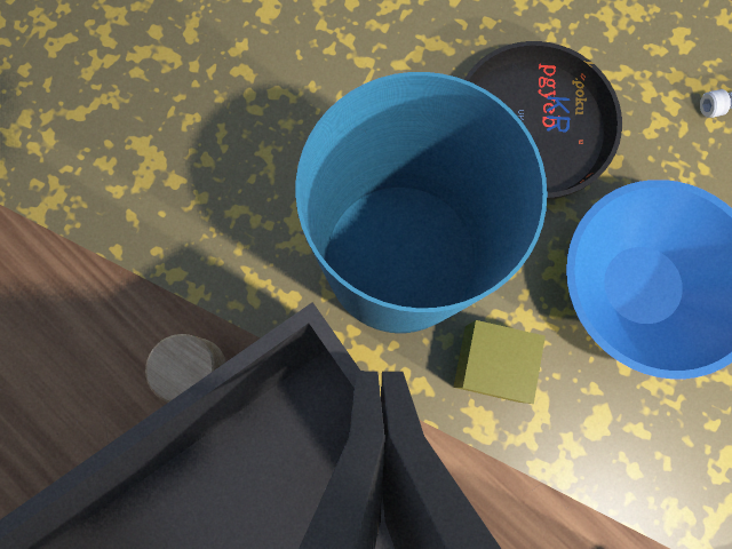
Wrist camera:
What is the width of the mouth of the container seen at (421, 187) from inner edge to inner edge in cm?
7.2 centimeters
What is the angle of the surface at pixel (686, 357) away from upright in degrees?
42°
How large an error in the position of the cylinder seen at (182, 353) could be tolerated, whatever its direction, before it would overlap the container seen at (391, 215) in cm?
5.7 centimeters
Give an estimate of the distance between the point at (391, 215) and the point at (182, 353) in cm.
11.1 centimeters
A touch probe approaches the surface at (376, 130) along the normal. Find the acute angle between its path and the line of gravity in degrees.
88°
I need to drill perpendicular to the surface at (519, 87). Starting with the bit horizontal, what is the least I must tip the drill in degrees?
90°
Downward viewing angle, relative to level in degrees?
79°
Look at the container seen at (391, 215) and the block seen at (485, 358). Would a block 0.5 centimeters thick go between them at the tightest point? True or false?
true
